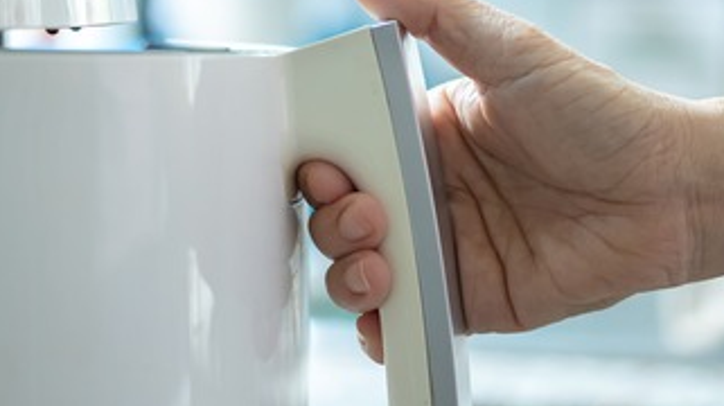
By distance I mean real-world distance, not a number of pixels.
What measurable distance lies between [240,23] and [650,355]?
595 mm

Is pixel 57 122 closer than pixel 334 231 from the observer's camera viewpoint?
Yes

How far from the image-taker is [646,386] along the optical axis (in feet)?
3.78

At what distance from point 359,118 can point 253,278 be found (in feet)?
0.24

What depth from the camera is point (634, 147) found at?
780 millimetres

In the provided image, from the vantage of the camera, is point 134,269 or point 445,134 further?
point 445,134

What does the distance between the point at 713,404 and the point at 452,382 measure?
54 cm

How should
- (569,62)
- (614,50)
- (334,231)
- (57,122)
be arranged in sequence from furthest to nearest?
(614,50), (569,62), (334,231), (57,122)

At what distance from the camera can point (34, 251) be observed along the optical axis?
495 millimetres

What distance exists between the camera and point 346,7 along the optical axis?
61.6 inches

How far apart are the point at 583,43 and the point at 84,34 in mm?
589

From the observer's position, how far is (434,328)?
601mm

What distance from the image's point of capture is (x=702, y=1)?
1.47 metres

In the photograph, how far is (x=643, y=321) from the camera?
1.35 metres

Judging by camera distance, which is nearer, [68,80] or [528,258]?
[68,80]

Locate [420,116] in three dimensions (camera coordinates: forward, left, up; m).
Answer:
(0.61, -0.02, 0.03)

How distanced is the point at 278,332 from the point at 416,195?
69 mm

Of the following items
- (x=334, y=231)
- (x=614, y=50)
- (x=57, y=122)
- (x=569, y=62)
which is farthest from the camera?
(x=614, y=50)

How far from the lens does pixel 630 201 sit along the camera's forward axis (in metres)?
0.80

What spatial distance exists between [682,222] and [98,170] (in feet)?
1.25

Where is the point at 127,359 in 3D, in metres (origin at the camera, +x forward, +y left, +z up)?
(0.51, 0.07, -0.05)

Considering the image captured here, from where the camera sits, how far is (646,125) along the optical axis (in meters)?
0.77

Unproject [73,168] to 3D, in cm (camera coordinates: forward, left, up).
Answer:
(50, 9, 1)
